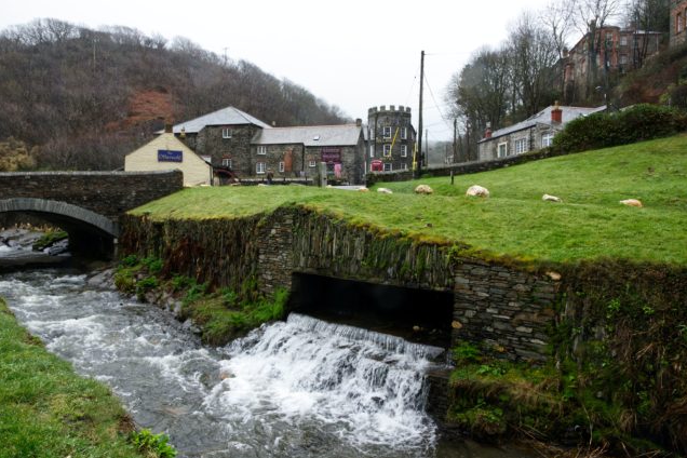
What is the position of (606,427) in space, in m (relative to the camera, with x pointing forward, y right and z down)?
(6.61, 3.88, 2.92)

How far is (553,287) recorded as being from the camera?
7.69 metres

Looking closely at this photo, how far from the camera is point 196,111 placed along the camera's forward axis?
78.0 m

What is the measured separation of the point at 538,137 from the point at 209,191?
23.3 metres

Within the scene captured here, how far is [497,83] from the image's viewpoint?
4893 cm

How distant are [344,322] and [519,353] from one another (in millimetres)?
4518

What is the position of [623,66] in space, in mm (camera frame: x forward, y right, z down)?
(48648, 30406, -17641)

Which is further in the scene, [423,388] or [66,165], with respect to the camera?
[66,165]

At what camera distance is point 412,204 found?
12.4 m

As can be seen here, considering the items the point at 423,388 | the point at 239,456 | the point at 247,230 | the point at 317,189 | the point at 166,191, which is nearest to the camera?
the point at 239,456

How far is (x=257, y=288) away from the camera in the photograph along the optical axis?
12.9m

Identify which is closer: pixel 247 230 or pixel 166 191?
pixel 247 230

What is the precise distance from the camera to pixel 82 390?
6.90 m

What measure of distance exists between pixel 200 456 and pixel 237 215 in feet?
30.0

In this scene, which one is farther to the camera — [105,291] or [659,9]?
[659,9]

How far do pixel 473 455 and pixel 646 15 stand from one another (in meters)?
54.5

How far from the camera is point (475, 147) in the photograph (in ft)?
180

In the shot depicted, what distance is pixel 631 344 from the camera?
6.74m

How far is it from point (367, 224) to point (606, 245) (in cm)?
492

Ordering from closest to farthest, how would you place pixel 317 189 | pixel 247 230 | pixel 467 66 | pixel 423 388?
pixel 423 388
pixel 247 230
pixel 317 189
pixel 467 66

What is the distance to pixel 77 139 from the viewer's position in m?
58.6

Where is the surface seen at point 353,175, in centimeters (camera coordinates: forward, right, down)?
(4869, 111, -581)

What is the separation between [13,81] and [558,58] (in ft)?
253
